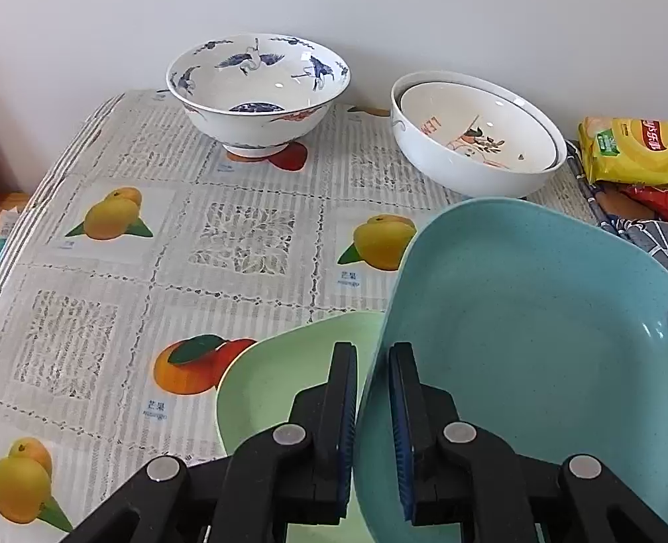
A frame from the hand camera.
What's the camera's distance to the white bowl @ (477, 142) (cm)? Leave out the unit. 44.4
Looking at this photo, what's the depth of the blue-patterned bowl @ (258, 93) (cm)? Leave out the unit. 43.2
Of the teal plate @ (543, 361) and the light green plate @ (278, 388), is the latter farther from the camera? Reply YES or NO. YES
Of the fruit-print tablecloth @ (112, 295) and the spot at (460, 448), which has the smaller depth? spot at (460, 448)
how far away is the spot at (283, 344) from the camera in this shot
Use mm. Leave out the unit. 250
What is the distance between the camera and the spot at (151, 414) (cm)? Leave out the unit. 23.7
